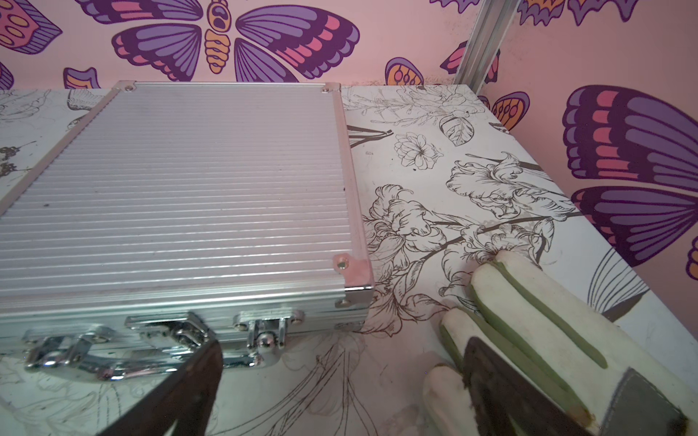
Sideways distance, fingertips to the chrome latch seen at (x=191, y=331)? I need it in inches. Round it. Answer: 3 to the left
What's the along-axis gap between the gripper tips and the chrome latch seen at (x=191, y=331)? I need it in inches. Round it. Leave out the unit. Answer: 1
